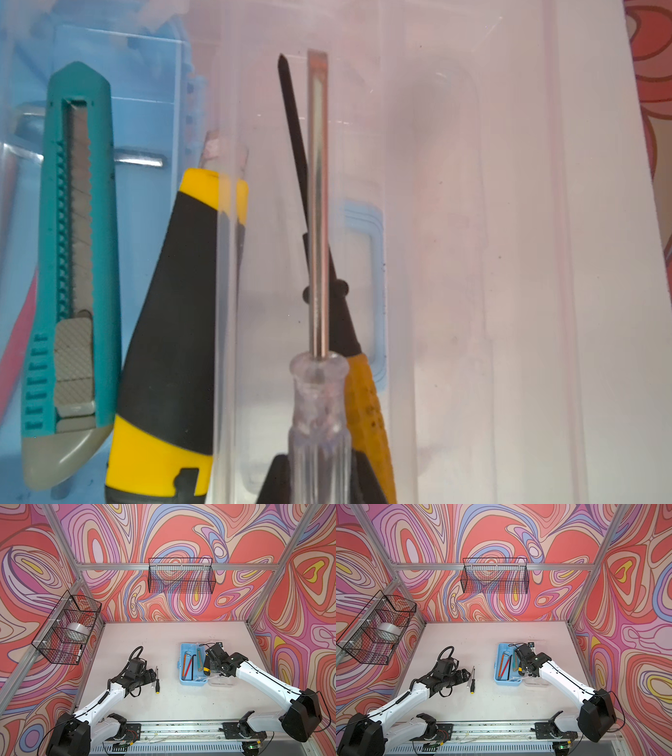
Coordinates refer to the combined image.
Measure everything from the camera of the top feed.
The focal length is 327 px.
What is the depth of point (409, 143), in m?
0.26
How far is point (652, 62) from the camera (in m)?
0.35
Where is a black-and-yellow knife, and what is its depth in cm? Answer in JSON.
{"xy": [170, 348], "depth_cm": 13.0}
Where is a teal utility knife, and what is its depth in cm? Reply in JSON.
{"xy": [76, 257], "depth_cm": 13.2}
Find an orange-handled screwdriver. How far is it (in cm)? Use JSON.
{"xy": [367, 414], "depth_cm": 10.6}
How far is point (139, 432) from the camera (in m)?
0.12
